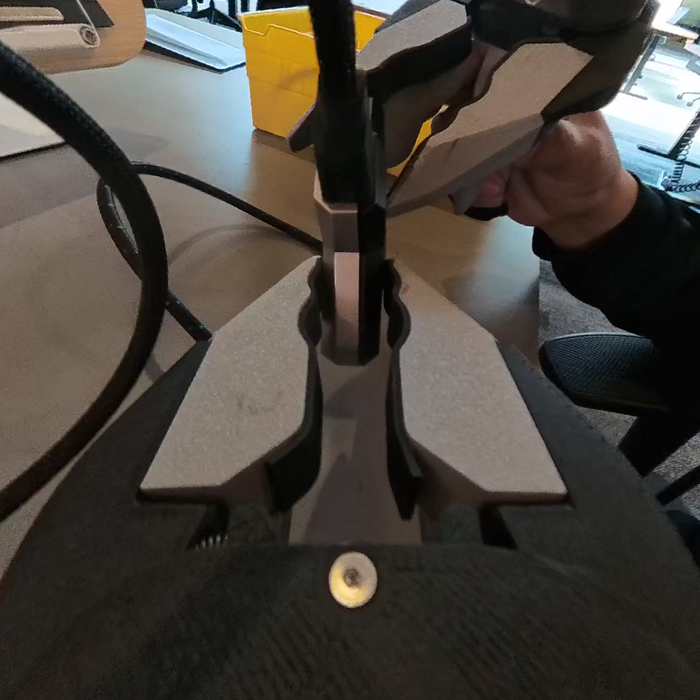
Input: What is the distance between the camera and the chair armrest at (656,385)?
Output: The depth is 350 mm.
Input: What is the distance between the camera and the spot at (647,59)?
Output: The depth is 4404 mm.
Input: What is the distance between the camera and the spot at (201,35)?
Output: The depth is 588 mm.
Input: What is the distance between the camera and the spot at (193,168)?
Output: The depth is 340 mm.
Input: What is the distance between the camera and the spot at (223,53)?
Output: The depth is 562 mm.
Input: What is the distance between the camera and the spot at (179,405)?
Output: The depth is 81 mm.
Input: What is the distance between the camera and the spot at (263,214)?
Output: I'd estimate 292 mm.
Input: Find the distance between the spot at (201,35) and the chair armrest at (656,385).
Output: Around 772 mm.
